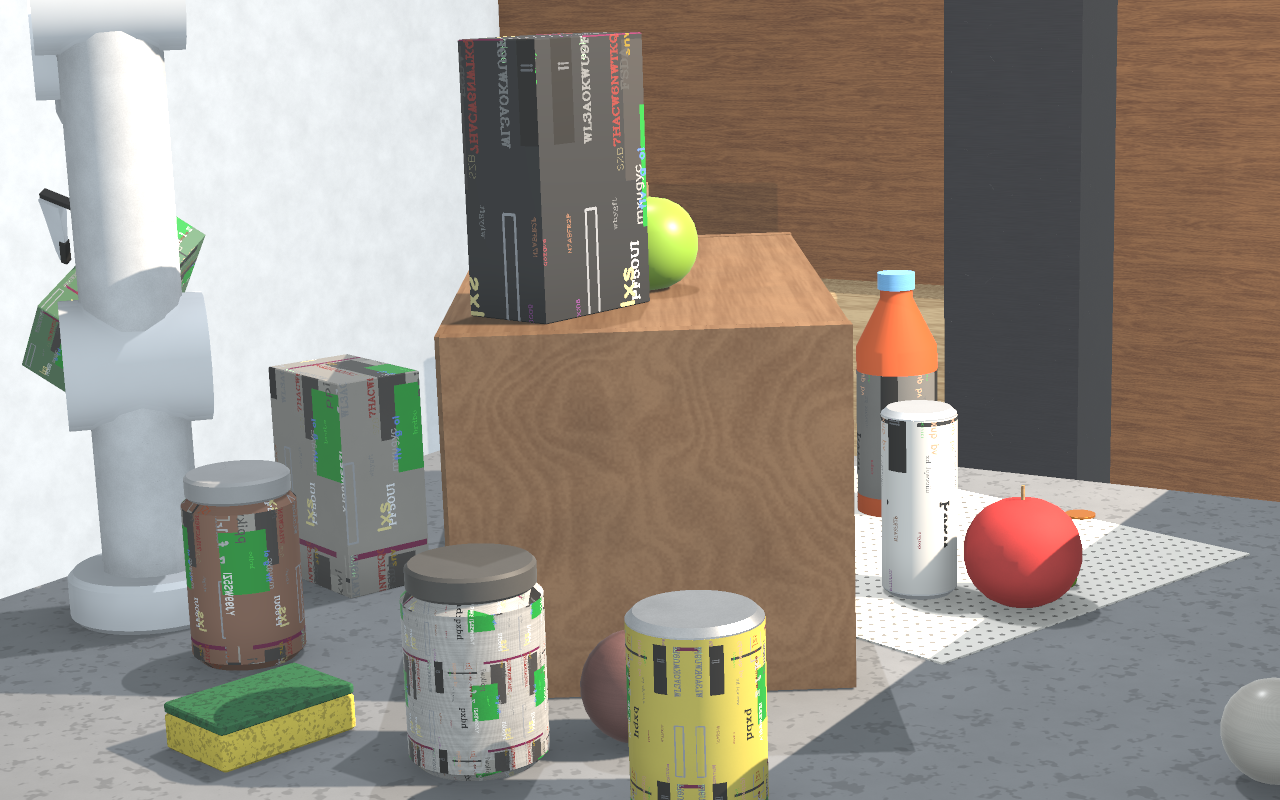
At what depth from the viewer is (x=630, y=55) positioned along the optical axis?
127.3 centimetres

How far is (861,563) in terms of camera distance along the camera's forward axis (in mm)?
1511

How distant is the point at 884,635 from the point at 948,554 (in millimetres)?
100

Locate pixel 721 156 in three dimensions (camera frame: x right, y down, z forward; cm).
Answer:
(18.4, -54.8, 454.9)

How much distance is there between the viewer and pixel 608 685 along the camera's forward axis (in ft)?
3.750

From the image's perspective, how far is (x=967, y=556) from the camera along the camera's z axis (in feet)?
4.552

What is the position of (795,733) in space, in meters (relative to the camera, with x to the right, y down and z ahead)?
(0.091, 0.195, 1.181)

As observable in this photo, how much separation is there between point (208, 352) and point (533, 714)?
409mm

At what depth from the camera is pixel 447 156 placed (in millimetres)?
4799

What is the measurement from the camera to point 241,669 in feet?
4.331

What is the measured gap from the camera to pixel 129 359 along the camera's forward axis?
1.375 meters

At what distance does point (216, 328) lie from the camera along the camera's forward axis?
4.304 m

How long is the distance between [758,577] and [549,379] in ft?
0.580

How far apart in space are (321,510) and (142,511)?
13.6 centimetres

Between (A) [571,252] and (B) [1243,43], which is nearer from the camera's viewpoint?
(A) [571,252]

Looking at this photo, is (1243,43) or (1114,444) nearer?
(1243,43)

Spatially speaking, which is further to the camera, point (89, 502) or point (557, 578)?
point (89, 502)
